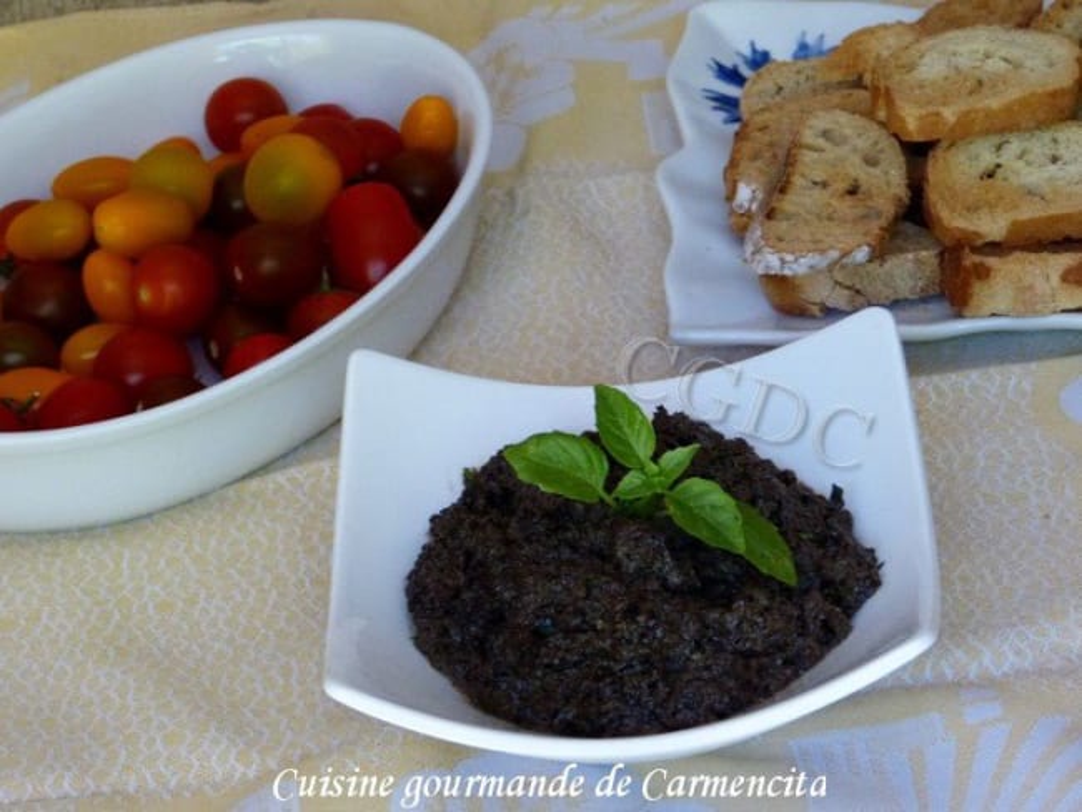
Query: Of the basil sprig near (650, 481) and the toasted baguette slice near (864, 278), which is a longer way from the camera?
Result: The toasted baguette slice.
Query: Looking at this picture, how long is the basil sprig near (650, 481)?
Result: Approx. 0.065 m.
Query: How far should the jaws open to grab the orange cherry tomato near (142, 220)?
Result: Approx. 0.018 m.
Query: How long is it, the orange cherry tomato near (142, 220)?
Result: Approx. 0.029 m.
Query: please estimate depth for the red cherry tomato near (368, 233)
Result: Approx. 0.617 m.
